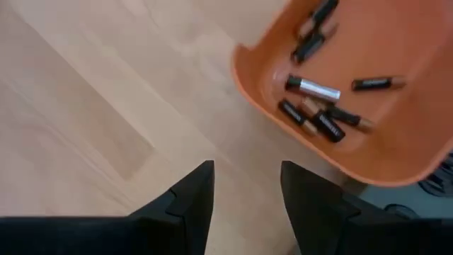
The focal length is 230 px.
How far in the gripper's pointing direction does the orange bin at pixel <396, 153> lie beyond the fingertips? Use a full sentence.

The approach-axis offset between the TCP and the orange bin at pixel <396, 153> is 47 millimetres.

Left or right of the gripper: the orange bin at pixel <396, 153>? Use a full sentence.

From the hand's current position, the orange bin at pixel <396, 153> is to the right.

